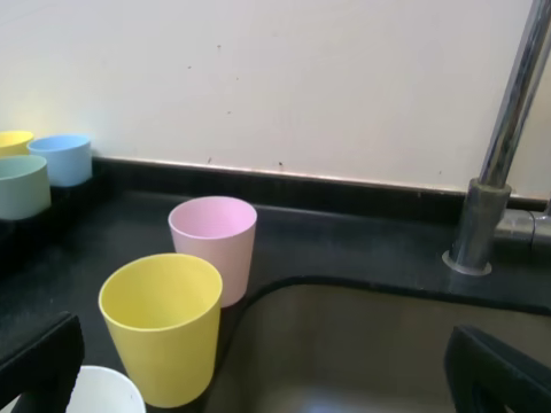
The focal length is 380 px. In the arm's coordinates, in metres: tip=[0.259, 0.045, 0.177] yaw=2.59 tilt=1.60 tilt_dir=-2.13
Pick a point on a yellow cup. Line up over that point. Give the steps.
Yellow cup: at (161, 293)
Spot straight below the gripper: below the picture
Error right in the picture ≈ -0.079 m
Error up in the picture ≈ 0.137 m
Picture right, in the arm's axes = (cos(yaw), sin(yaw)) = (cos(2.59), sin(2.59)) = (-0.852, 0.524)
Picture up, in the arm's axes = (-sin(yaw), cos(yaw)) = (-0.524, -0.852)
Move = error right × picture right + error up × picture up = -0.079 × (-0.852, 0.524) + 0.137 × (-0.524, -0.852) = (-0.004, -0.158) m
Target = tip + move = (0.259, 0.045) + (-0.004, -0.158) = (0.255, -0.113) m
Length of the move = √((-0.004)² + (-0.158)²) = 0.158 m
Lined up already (within 0.02 m)? 0.158 ≥ 0.02, so no
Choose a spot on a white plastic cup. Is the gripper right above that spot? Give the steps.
White plastic cup: at (105, 394)
Spot straight below the gripper: below the picture
Error right in the picture ≈ -0.078 m
Error up in the picture ≈ 0.043 m
Picture right, in the arm's axes = (cos(yaw), sin(yaw)) = (cos(2.59), sin(2.59)) = (-0.852, 0.524)
Picture up, in the arm's axes = (-sin(yaw), cos(yaw)) = (-0.524, -0.852)
Move = error right × picture right + error up × picture up = -0.078 × (-0.852, 0.524) + 0.043 × (-0.524, -0.852) = (0.044, -0.078) m
Target = tip + move = (0.259, 0.045) + (0.044, -0.078) = (0.303, -0.033) m
Length of the move = √(0.044² + (-0.078)²) = 0.090 m
Lined up (within 0.02 m)? 0.090 ≥ 0.02, so no
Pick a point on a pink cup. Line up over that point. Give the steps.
Pink cup: at (212, 221)
Spot straight below the gripper: below the picture
Error right in the picture ≈ -0.055 m
Error up in the picture ≈ 0.234 m
Picture right, in the arm's axes = (cos(yaw), sin(yaw)) = (cos(2.59), sin(2.59)) = (-0.852, 0.524)
Picture up, in the arm's axes = (-sin(yaw), cos(yaw)) = (-0.524, -0.852)
Move = error right × picture right + error up × picture up = -0.055 × (-0.852, 0.524) + 0.234 × (-0.524, -0.852) = (-0.076, -0.228) m
Target = tip + move = (0.259, 0.045) + (-0.076, -0.228) = (0.183, -0.183) m
Length of the move = √((-0.076)² + (-0.228)²) = 0.240 m
Lined up already (within 0.02 m)? 0.240 ≥ 0.02, so no
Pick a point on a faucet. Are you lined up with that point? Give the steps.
Faucet: at (490, 221)
Spot straight below the gripper: below the picture
Error right in the picture ≈ 0.208 m
Error up in the picture ≈ 0.240 m
Picture right, in the arm's axes = (cos(yaw), sin(yaw)) = (cos(2.59), sin(2.59)) = (-0.852, 0.524)
Picture up, in the arm's axes = (-sin(yaw), cos(yaw)) = (-0.524, -0.852)
Move = error right × picture right + error up × picture up = 0.208 × (-0.852, 0.524) + 0.240 × (-0.524, -0.852) = (-0.303, -0.095) m
Target = tip + move = (0.259, 0.045) + (-0.303, -0.095) = (-0.044, -0.050) m
Length of the move = √((-0.303)² + (-0.095)²) = 0.318 m
Lined up (within 0.02 m)? 0.318 ≥ 0.02, so no
